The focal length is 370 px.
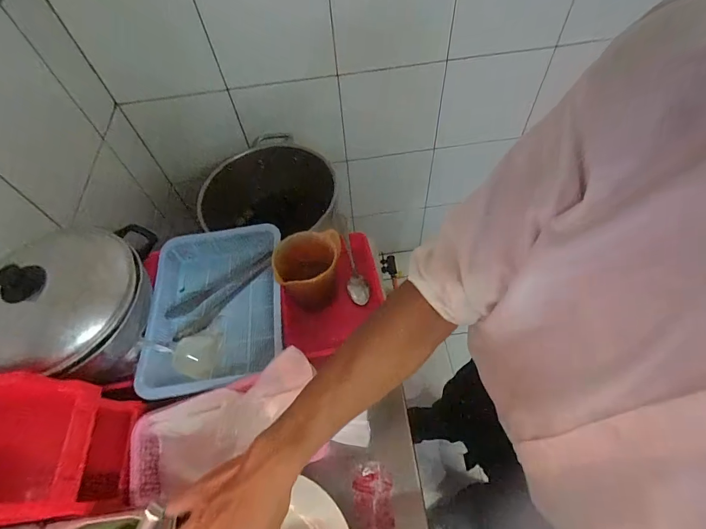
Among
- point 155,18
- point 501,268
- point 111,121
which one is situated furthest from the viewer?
point 111,121

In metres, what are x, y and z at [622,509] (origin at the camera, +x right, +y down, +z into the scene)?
(0.187, 0.171, 0.255)

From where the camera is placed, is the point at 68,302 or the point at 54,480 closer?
the point at 54,480

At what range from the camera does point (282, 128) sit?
4.007 feet

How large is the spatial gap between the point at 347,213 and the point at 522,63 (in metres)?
0.744

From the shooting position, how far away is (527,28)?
3.254 ft

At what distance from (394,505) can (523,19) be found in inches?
44.62

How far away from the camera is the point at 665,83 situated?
18.5 cm

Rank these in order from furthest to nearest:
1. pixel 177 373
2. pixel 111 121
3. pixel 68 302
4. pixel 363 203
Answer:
1. pixel 363 203
2. pixel 111 121
3. pixel 177 373
4. pixel 68 302

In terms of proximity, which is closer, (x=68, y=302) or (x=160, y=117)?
(x=68, y=302)

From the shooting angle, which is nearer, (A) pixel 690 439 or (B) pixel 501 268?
(A) pixel 690 439

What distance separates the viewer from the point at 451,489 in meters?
1.199

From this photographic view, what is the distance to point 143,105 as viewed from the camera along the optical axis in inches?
39.46

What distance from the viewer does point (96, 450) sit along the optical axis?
565 millimetres

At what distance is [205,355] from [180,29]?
82.9 centimetres

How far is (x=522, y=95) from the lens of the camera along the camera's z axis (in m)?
1.189

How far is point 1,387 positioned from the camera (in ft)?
1.304

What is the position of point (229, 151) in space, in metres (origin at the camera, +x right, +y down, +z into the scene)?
(-0.396, -0.361, 1.174)

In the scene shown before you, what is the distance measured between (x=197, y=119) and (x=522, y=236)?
1.069 metres

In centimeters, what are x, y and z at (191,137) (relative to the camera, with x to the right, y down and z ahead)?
(-48.6, -38.3, 110.7)

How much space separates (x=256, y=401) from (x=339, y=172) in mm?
926

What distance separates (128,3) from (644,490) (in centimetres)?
121.1

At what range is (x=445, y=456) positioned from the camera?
4.021ft
